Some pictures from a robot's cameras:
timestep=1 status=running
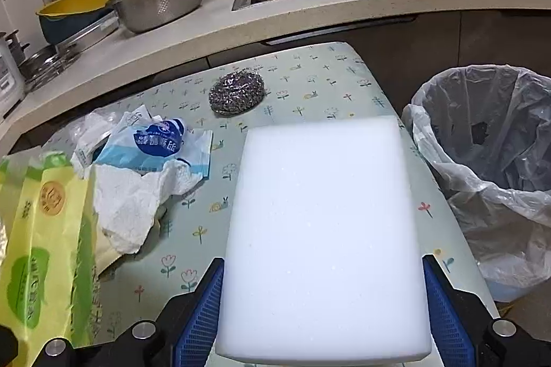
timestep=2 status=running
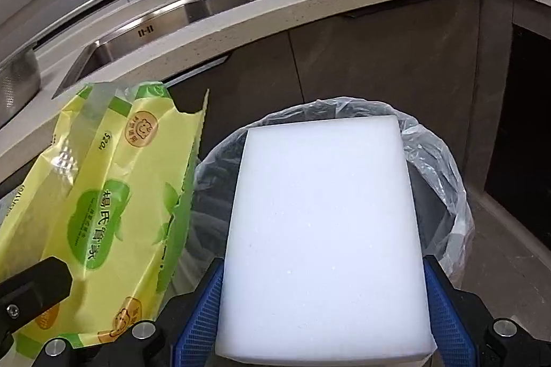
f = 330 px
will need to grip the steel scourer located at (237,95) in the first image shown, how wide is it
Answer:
In reality, the steel scourer located at (237,95) in the first image shown is 3.0 inches wide.
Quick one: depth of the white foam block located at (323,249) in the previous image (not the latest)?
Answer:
By my estimate, the white foam block located at (323,249) in the previous image (not the latest) is 4.3 inches from the camera.
